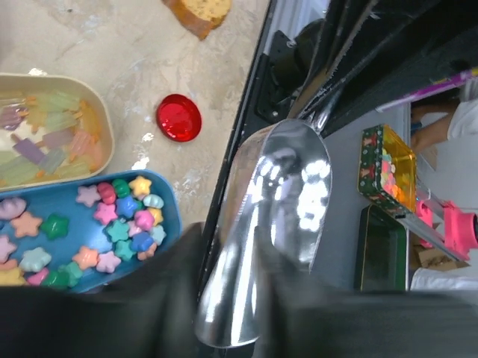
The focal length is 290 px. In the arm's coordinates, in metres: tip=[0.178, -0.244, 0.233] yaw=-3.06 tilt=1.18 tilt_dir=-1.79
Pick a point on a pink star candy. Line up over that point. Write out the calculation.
Pink star candy: at (108, 262)
Spot straight below the gripper: (119, 241)
Offset right in the picture ≈ -0.009 m
Offset up in the picture ≈ -0.022 m
Picture right, in the arm's axes = (cos(yaw), sin(yaw)) = (cos(-3.06), sin(-3.06)) = (-0.997, -0.082)
Picture up, in the arm's axes = (-sin(yaw), cos(yaw)) = (0.082, -0.997)
Move = offset right * picture right + offset up * picture up = -0.009 * (-0.997, -0.082) + (-0.022) * (0.082, -0.997) = (0.007, 0.023) m
New position = tip + move = (0.178, -0.244) + (0.007, 0.023) = (0.185, -0.221) m
Distance to move = sqrt(0.007^2 + 0.023^2) = 0.024 m
Already lined up (within 0.02 m)? 0.024 >= 0.02, so no
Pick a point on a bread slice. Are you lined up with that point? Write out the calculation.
Bread slice: at (199, 15)
Spot straight below the gripper: (119, 241)
Offset right in the picture ≈ 0.076 m
Offset up in the picture ≈ 0.325 m
Picture right, in the arm's axes = (cos(yaw), sin(yaw)) = (cos(-3.06), sin(-3.06)) = (-0.997, -0.082)
Picture up, in the arm's axes = (-sin(yaw), cos(yaw)) = (0.082, -0.997)
Move = offset right * picture right + offset up * picture up = 0.076 * (-0.997, -0.082) + 0.325 * (0.082, -0.997) = (-0.049, -0.330) m
New position = tip + move = (0.178, -0.244) + (-0.049, -0.330) = (0.129, -0.574) m
Distance to move = sqrt((-0.049)^2 + (-0.330)^2) = 0.334 m
Lined up (within 0.02 m)? 0.334 >= 0.02, so no
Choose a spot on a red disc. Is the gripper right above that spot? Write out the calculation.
Red disc: at (178, 115)
Spot straight below the gripper: (119, 241)
Offset right in the picture ≈ 0.064 m
Offset up in the picture ≈ 0.170 m
Picture right, in the arm's axes = (cos(yaw), sin(yaw)) = (cos(-3.06), sin(-3.06)) = (-0.997, -0.082)
Picture up, in the arm's axes = (-sin(yaw), cos(yaw)) = (0.082, -0.997)
Move = offset right * picture right + offset up * picture up = 0.064 * (-0.997, -0.082) + 0.170 * (0.082, -0.997) = (-0.050, -0.175) m
New position = tip + move = (0.178, -0.244) + (-0.050, -0.175) = (0.128, -0.419) m
Distance to move = sqrt((-0.050)^2 + (-0.175)^2) = 0.182 m
Lined up (within 0.02 m)? 0.182 >= 0.02, so no
